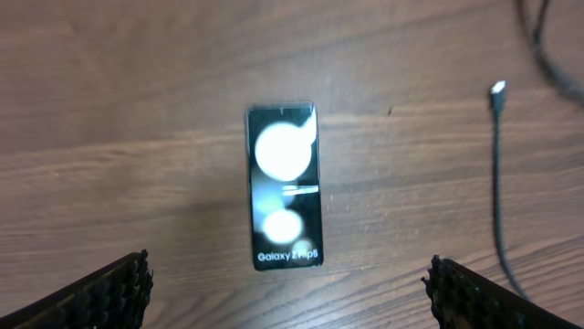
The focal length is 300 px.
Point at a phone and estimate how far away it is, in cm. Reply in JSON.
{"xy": [283, 124], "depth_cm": 29.6}
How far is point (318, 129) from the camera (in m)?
0.30
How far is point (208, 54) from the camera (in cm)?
29.7
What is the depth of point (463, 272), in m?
0.08
